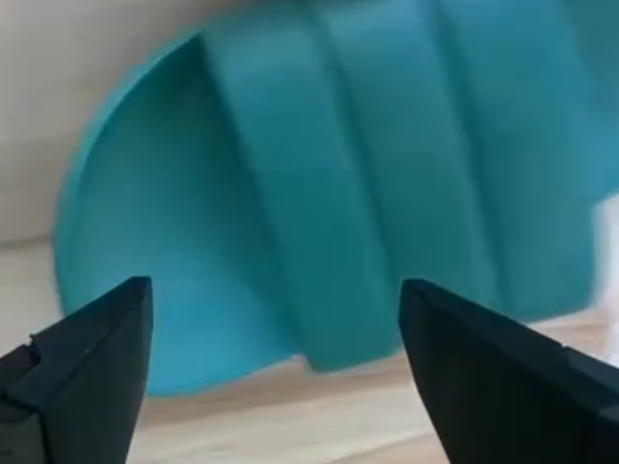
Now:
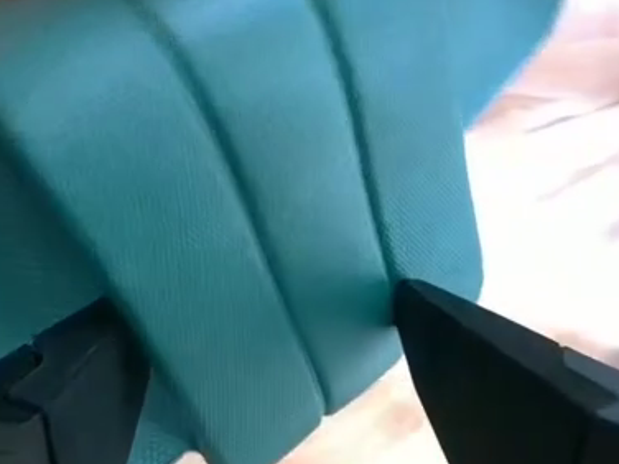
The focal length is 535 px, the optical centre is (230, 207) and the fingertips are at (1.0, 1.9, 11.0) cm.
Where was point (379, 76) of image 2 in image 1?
[495, 98]
